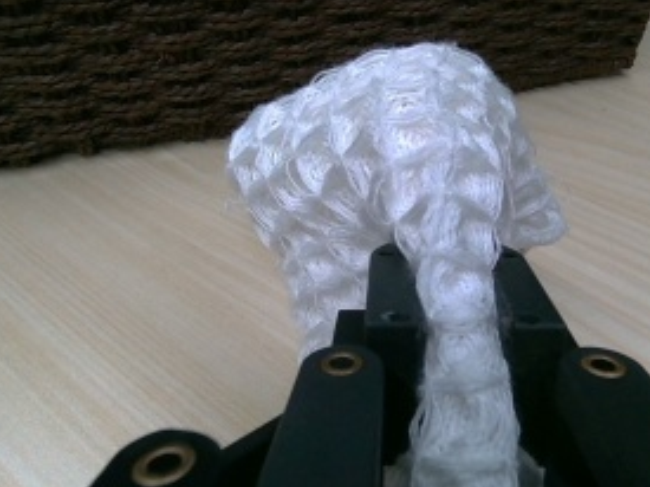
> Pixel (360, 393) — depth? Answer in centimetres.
~6.6 cm
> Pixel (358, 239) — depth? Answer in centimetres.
~12.8 cm
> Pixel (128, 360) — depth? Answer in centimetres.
~18.7 cm
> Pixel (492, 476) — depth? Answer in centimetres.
~7.2 cm
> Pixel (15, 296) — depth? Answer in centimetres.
~20.8 cm
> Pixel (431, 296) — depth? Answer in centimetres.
~8.5 cm
